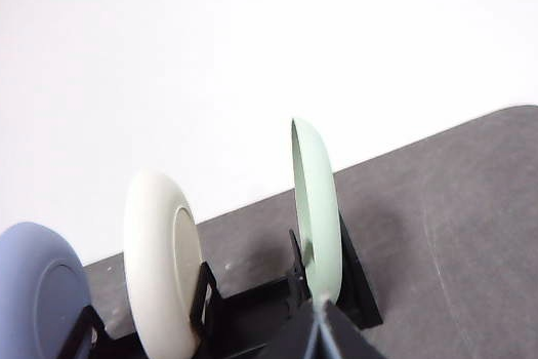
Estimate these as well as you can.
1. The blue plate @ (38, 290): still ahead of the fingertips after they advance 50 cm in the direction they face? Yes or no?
no
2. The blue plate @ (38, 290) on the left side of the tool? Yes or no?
yes
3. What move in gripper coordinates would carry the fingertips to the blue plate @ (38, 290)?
25.5 cm left / 13.7 cm down / 25.6 cm forward
